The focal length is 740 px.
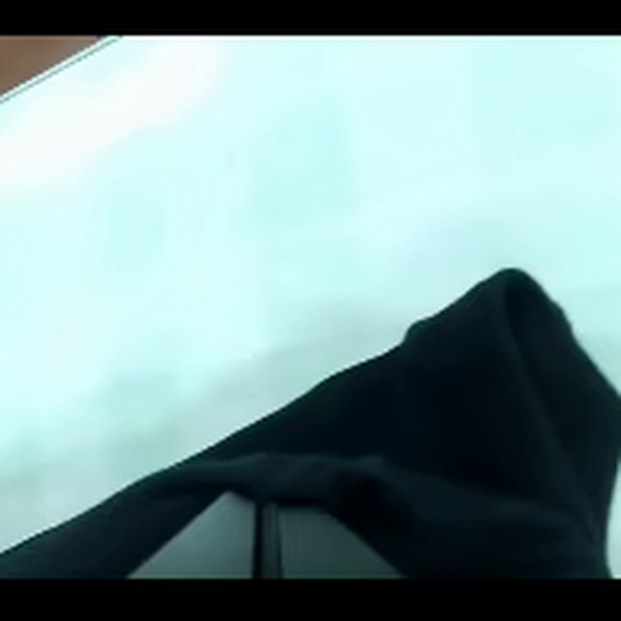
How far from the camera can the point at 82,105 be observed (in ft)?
1.082

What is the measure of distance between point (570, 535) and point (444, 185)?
109 mm

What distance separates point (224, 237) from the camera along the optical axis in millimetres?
279

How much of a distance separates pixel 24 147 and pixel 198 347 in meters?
0.148

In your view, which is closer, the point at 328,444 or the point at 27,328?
the point at 328,444

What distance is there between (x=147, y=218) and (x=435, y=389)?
145 millimetres

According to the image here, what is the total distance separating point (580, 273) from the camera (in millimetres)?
214

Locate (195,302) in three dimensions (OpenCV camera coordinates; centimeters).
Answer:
(-4.4, -0.3, 28.3)

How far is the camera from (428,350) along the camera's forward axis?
0.224 meters

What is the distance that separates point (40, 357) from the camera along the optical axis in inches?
12.73

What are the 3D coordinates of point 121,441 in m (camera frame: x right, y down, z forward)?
(-0.077, 0.053, 0.294)

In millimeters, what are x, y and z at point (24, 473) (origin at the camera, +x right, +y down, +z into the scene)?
(-128, 73, 320)

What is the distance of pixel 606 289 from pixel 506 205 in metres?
0.038

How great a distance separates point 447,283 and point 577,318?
1.54 inches

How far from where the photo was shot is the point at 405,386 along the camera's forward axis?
22.5cm

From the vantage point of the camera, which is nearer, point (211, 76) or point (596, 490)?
point (596, 490)

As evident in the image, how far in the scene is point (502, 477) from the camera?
20.7cm

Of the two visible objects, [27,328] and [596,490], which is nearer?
[596,490]

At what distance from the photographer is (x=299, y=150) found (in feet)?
0.878

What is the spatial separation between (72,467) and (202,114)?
15.5cm

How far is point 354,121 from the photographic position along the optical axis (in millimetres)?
257
